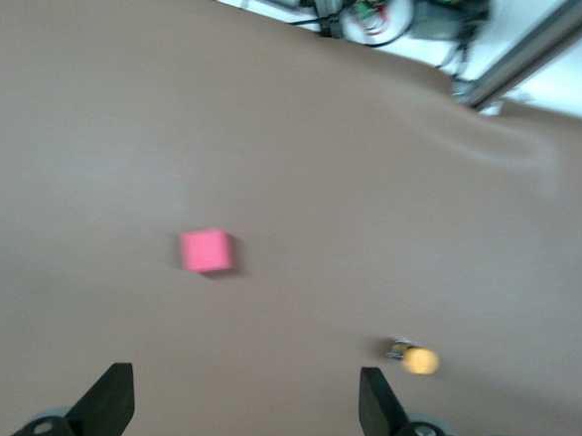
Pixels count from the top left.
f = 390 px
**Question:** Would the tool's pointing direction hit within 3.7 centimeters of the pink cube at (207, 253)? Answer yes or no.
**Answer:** No

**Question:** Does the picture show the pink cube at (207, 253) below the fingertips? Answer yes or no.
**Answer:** No

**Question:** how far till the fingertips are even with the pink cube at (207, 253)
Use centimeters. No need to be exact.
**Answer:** 43

